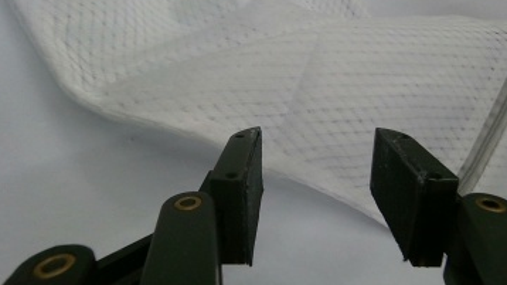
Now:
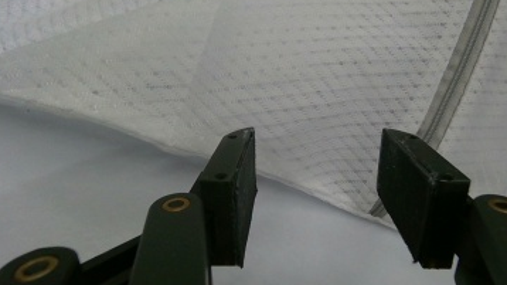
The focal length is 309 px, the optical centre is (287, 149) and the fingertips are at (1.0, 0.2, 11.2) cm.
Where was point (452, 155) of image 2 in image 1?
[489, 188]
